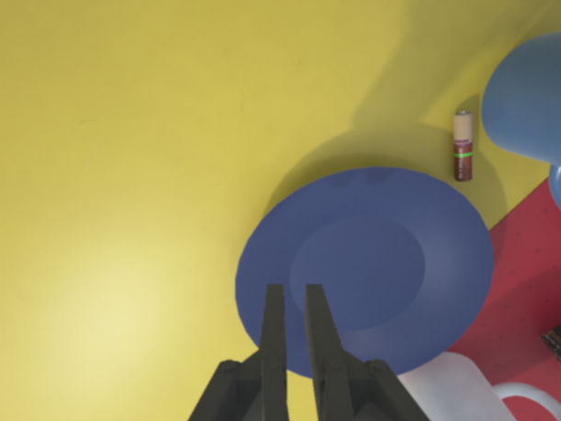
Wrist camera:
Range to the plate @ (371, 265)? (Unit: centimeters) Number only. 23.6
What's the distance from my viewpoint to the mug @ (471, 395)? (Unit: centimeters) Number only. 23.9
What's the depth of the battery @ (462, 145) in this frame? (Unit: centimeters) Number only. 19.8
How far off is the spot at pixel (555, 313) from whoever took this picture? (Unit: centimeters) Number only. 26.5
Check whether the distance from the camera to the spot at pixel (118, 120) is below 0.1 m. No
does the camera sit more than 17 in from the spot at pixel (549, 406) No
